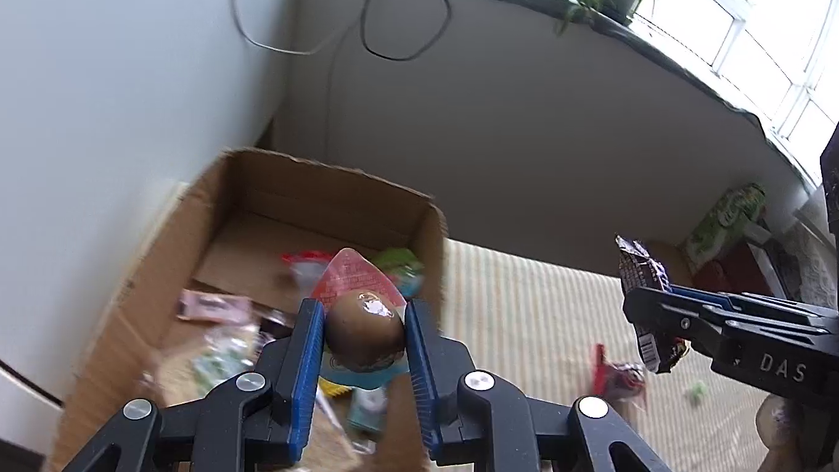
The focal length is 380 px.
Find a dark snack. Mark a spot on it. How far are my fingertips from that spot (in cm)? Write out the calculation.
Where the fingertips would meet: at (362, 311), depth ≈ 13.1 cm
Dark snack: at (363, 329), depth ≈ 10.8 cm
Ahead = object depth - fingertip depth = 10.8 - 13.1 = -2.3 cm
Right of the fingertips ≈ 0.0 cm
Down from the fingertips ≈ 0.0 cm
Total distance = √(ahead² + right² + down²) = √((-2.3)² + 0.0² + 0.0²) = 2.3 cm
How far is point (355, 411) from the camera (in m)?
0.206
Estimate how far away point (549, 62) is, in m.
0.551
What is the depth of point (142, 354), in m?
0.194
